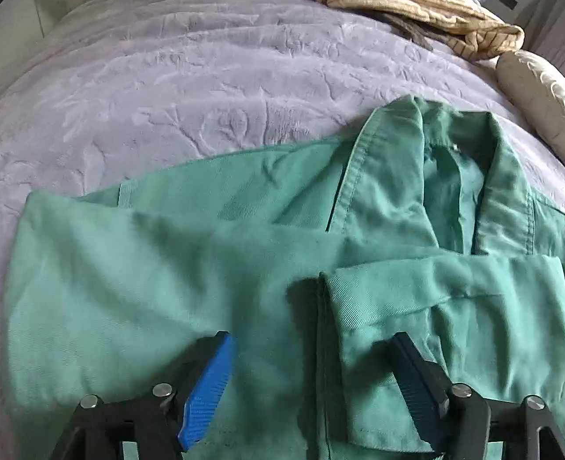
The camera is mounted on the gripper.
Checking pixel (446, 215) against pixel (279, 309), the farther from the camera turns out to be pixel (446, 215).
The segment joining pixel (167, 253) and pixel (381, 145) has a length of 13.8 cm.
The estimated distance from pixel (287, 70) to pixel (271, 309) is 20.6 cm.
